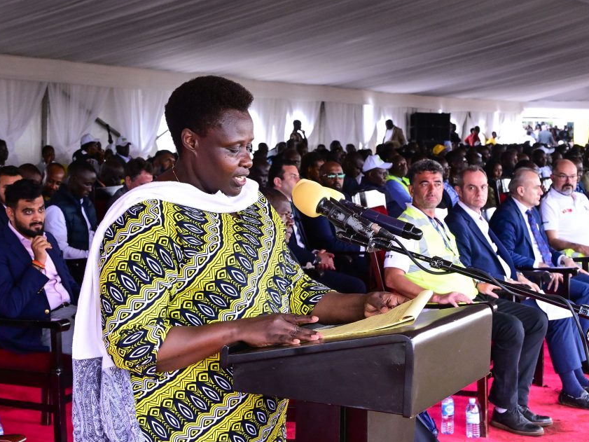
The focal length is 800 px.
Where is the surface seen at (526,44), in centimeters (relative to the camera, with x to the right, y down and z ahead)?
(431, -328, 1480)

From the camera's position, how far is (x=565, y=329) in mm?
4194

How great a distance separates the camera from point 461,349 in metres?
1.41

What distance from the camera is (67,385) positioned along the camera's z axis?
320 centimetres

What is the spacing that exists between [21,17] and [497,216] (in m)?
6.46

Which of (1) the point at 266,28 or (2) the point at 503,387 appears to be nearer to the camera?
(2) the point at 503,387

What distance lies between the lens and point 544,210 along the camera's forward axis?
5.34m

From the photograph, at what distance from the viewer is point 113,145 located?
1328 centimetres

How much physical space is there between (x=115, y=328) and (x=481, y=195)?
3.05 m

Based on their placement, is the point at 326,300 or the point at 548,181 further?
the point at 548,181

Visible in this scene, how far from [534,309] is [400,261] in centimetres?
84

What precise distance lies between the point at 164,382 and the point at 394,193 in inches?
206

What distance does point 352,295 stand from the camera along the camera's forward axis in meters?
1.72

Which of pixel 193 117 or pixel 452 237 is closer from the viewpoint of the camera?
pixel 193 117

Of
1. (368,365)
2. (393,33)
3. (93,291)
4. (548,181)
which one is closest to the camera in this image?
(368,365)

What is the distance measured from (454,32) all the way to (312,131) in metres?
5.73

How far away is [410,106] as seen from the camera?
21.3 m

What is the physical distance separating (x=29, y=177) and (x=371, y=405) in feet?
16.0

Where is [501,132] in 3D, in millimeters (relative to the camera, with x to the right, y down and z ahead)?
(6818, -2925, 26169)

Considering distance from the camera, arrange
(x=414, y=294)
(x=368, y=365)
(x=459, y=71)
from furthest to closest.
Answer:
(x=459, y=71) > (x=414, y=294) > (x=368, y=365)

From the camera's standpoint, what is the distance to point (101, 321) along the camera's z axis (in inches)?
63.0

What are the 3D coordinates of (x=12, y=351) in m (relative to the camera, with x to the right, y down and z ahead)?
(-1.16, 0.54, 3.31)

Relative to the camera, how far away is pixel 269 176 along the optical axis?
5.59m
